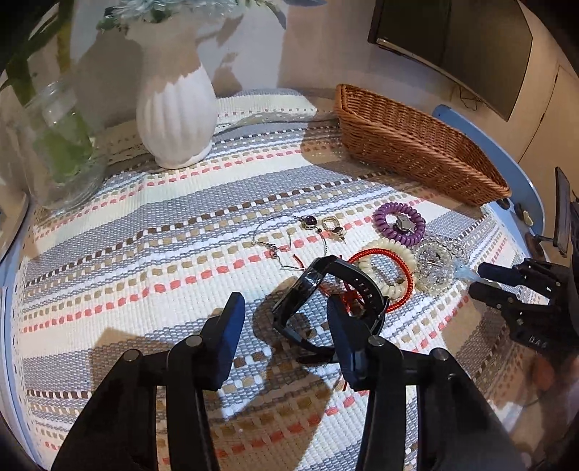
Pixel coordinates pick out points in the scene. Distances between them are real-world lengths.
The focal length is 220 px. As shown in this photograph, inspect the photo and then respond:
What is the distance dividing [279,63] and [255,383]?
1.366ft

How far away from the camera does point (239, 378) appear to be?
115 millimetres

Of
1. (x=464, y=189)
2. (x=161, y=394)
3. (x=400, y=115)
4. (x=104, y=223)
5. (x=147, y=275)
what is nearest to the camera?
(x=161, y=394)

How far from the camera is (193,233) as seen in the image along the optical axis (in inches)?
6.86

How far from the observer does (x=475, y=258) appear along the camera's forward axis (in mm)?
195

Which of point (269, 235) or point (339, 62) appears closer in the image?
point (269, 235)

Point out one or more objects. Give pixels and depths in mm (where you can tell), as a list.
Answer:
- white vase (175,108): 160 mm
- black watch (325,300)

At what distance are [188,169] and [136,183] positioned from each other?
6.4cm

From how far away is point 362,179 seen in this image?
243mm

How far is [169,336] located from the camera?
0.406ft

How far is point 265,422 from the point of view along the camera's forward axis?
100 millimetres

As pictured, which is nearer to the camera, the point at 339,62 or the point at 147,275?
the point at 147,275

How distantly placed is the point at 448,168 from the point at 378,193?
100mm

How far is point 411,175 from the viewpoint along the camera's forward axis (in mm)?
253

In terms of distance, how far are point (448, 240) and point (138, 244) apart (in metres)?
0.313

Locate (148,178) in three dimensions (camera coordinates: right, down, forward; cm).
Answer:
(-15.5, -7.1, 20.8)

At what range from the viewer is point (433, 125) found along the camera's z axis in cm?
30.3

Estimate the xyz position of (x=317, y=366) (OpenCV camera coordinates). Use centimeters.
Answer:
(1.9, 8.0, 12.5)
